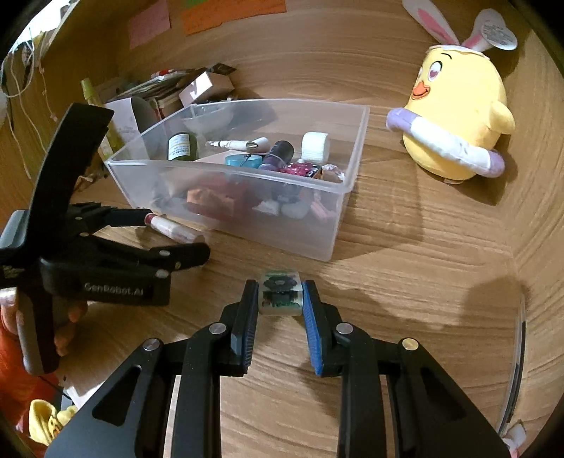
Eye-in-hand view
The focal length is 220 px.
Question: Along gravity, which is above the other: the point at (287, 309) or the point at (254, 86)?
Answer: point at (254, 86)

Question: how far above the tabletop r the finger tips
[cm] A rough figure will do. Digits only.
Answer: 2

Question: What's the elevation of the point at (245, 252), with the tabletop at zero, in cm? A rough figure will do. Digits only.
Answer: 0

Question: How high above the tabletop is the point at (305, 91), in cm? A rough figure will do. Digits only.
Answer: 6

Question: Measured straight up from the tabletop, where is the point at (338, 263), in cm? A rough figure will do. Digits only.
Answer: 0

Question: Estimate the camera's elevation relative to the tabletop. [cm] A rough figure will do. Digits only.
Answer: 14

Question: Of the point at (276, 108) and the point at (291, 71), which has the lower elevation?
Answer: point at (276, 108)

